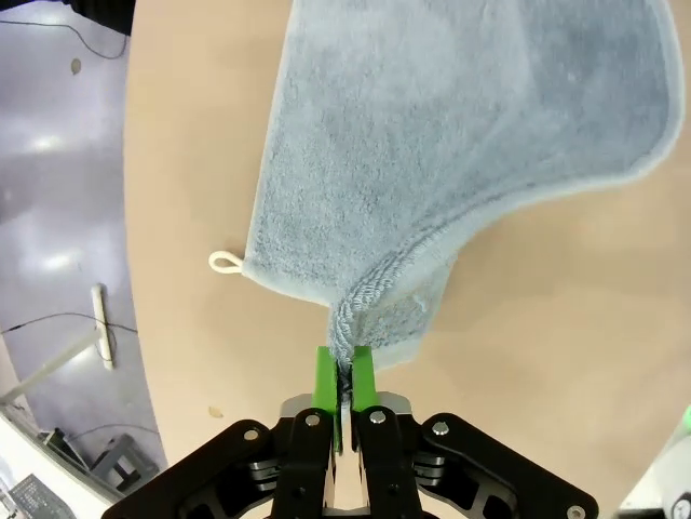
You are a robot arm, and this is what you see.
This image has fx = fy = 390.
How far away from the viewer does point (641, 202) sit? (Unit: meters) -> 0.225 m
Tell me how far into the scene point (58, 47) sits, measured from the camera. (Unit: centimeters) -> 129.0 cm
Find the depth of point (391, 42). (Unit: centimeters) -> 24.0 cm
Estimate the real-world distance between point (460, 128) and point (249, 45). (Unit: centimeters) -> 17.3 cm
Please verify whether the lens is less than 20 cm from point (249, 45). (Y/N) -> N
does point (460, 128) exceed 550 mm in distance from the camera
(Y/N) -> N
